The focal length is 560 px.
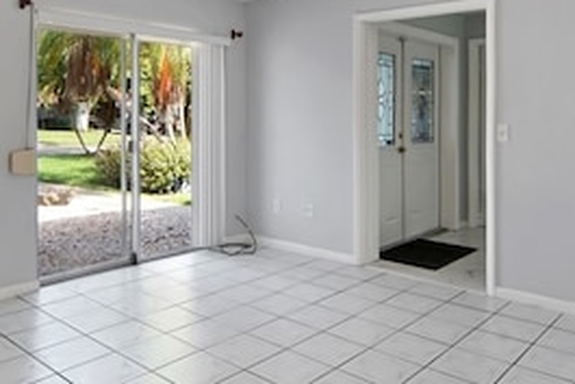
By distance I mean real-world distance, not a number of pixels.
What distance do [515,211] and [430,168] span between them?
1956mm

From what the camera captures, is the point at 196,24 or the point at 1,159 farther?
the point at 196,24

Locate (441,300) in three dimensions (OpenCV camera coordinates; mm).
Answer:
(1068, 704, 4134)

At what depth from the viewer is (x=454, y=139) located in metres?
6.00

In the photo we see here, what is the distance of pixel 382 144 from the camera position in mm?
5248

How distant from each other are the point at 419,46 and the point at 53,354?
13.7 feet

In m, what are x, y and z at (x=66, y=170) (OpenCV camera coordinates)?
(-1.86, -0.22, 4.72)

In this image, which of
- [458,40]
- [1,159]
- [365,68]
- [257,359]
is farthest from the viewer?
[458,40]

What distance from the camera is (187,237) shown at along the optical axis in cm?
576

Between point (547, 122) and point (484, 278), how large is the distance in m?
1.40

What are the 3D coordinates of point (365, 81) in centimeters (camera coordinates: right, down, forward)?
(67, -98, 474)

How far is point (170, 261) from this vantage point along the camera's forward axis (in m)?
5.06

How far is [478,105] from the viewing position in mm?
5948

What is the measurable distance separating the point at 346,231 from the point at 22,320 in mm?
2565

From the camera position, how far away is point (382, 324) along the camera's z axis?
369 cm

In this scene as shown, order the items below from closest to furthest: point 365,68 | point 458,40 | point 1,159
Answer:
point 1,159, point 365,68, point 458,40

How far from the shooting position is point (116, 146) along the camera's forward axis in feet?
16.0

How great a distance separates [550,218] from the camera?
3.86 meters

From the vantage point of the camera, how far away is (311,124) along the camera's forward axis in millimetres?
5056

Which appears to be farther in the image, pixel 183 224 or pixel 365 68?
pixel 183 224

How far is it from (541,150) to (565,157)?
0.50 ft

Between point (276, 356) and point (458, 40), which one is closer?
point (276, 356)

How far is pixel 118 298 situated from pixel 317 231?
186 centimetres
